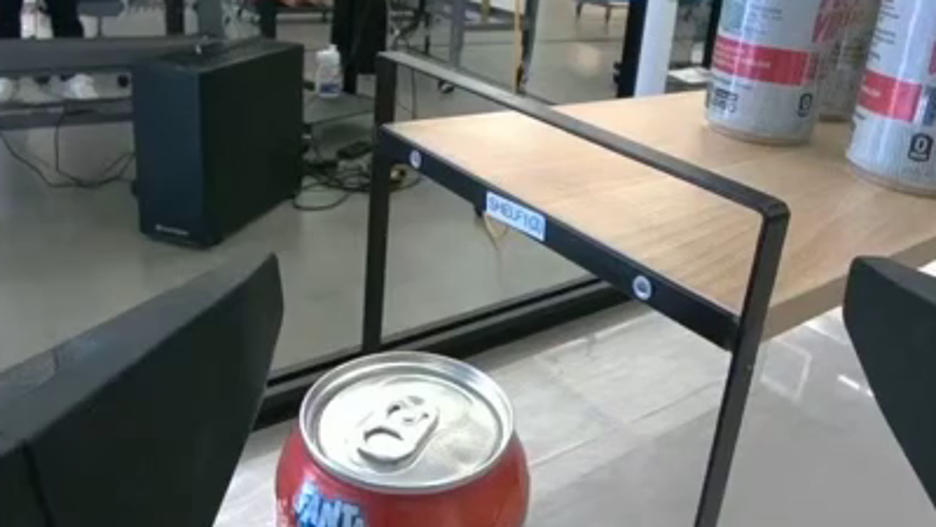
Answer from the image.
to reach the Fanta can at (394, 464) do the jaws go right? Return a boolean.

false

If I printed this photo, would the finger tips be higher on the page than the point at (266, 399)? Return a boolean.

True.

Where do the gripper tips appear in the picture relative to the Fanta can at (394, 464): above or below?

Above.

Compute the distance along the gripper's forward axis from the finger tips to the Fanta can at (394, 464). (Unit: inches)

1.8 in.

